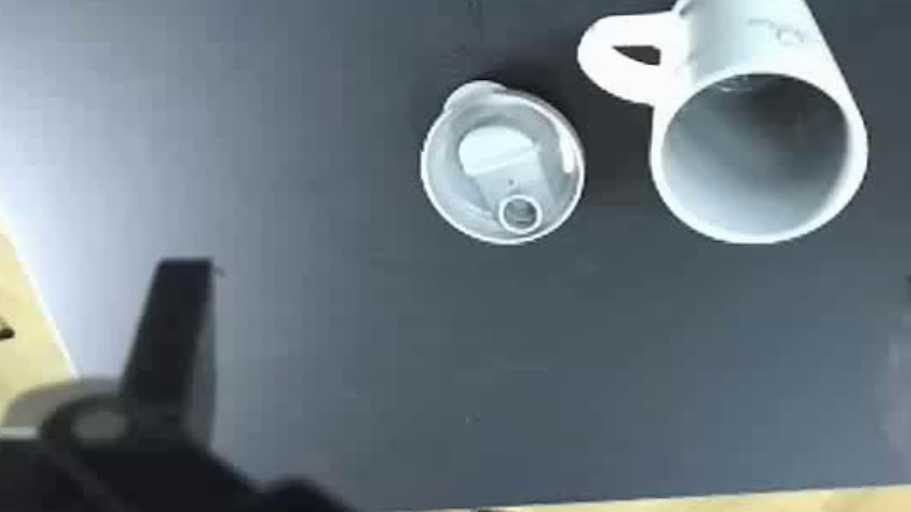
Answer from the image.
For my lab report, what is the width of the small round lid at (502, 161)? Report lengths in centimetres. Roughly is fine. 9
